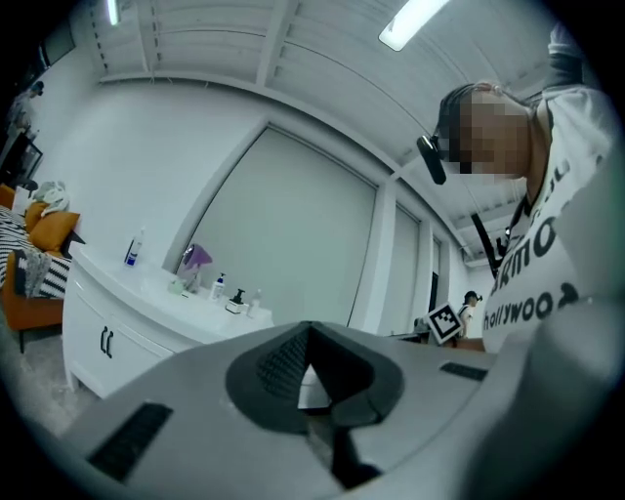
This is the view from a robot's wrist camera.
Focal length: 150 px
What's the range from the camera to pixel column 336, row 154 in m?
Roughly 1.56 m.
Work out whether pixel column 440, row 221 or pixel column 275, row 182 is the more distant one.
Pixel column 440, row 221.
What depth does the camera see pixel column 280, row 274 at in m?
Roughly 1.16 m.
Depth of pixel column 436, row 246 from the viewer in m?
Roughly 2.29 m.
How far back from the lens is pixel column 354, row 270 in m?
Roughly 1.44 m.
